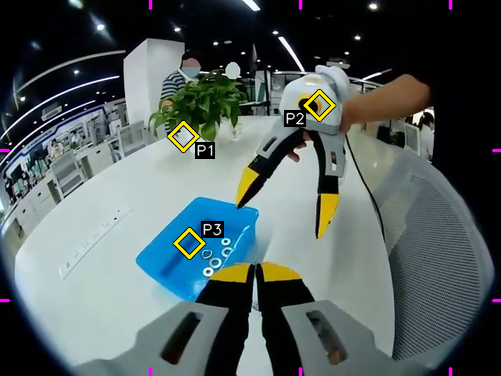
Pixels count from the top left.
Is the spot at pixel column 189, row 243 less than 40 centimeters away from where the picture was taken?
yes

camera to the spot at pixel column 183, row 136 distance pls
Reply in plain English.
Its depth is about 102.2 centimeters.

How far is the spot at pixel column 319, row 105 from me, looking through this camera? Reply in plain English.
Around 15.2 centimeters.

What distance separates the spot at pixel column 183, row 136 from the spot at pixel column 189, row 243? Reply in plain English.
My estimate is 96.1 centimeters.

